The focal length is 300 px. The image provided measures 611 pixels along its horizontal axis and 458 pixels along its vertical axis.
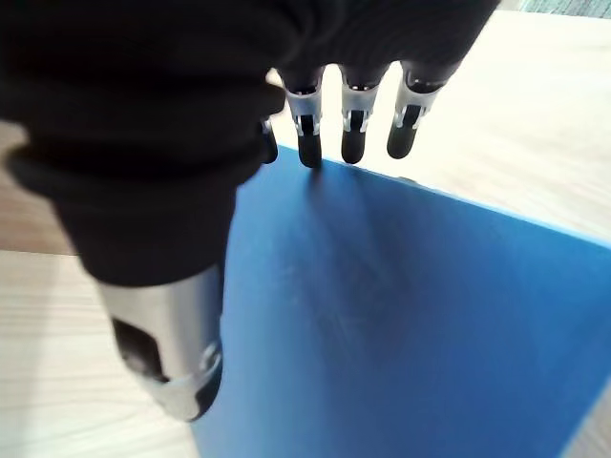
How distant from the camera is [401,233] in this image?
0.446ft

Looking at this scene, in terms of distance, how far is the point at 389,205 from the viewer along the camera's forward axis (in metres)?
0.145

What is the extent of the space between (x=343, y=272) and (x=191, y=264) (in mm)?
96

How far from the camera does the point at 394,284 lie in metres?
0.129

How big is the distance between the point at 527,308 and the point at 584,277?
0.060ft

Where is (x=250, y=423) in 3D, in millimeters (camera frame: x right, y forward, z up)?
(-21, 155, -92)

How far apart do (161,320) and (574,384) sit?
0.371ft

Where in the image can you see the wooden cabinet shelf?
(536, 123)

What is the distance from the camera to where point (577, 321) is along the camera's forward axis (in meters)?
0.090

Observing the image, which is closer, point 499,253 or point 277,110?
point 277,110

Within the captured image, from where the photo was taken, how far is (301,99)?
135 mm

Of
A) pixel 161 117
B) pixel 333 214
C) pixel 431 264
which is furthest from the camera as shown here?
pixel 333 214

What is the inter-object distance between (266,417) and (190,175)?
13.7cm

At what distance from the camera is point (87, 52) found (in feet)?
0.134

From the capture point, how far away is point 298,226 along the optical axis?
17.4cm

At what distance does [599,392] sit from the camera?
0.082 m

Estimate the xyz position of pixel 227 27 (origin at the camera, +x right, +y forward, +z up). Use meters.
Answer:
(-0.009, 0.045, 0.032)

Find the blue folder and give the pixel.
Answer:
[401, 324]
